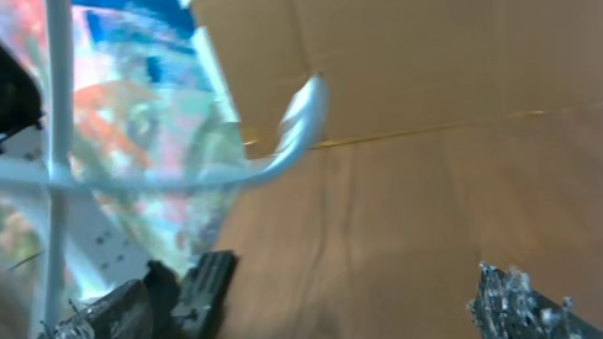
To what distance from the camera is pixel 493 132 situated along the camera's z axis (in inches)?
32.80

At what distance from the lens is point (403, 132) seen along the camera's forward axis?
92.1cm

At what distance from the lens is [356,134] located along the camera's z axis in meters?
0.944

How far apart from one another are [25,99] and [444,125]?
2.564 ft

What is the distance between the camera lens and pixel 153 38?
2.972 feet

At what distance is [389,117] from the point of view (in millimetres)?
909

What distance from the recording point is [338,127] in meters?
0.943

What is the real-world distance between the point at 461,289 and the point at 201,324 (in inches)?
14.10

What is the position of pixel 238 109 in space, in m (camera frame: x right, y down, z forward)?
(-0.151, -0.145, 0.964)

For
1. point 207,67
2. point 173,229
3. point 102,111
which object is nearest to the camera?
point 207,67

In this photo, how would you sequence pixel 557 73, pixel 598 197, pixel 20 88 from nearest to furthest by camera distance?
1. pixel 20 88
2. pixel 598 197
3. pixel 557 73

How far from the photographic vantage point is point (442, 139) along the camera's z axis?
2.831 feet

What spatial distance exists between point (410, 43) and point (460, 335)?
0.573 m

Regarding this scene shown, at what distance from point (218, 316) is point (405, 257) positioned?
29.4 cm

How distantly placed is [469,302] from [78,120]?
1018 mm

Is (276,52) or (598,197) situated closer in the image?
(598,197)

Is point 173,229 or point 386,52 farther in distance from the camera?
point 173,229

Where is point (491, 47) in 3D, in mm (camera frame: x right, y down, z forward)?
(380, -244, 797)

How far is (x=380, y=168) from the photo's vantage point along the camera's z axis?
829 mm

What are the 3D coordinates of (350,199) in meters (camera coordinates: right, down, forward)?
(0.094, 0.056, 0.763)

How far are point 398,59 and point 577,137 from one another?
0.370m

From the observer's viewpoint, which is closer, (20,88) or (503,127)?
(20,88)

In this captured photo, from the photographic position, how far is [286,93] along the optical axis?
92.1 cm
